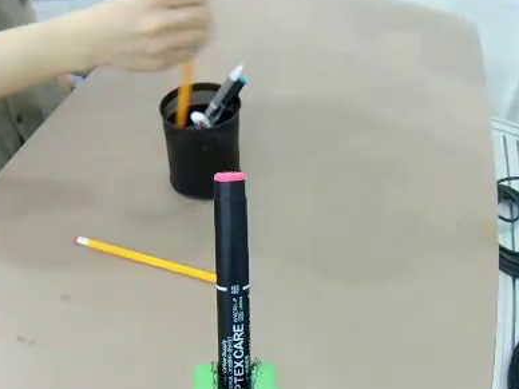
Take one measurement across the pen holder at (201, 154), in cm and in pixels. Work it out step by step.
True span ≈ 12.4 cm
Opposite edges: (199, 83), (199, 198)
Span in the image = 198 - 83 = 115 px
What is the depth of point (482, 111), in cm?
61.1
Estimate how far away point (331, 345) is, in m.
0.415
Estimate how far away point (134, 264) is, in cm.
47.5
